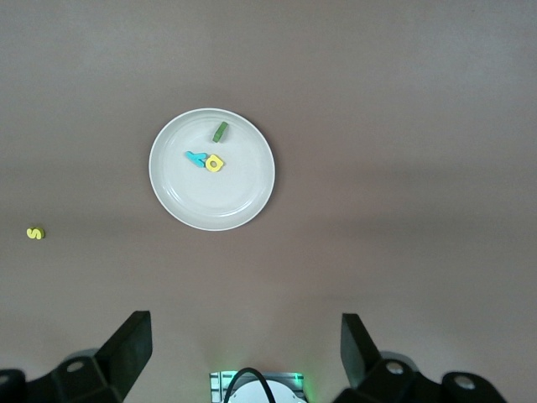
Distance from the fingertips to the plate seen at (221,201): 397 millimeters.
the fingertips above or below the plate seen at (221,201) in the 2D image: Below.
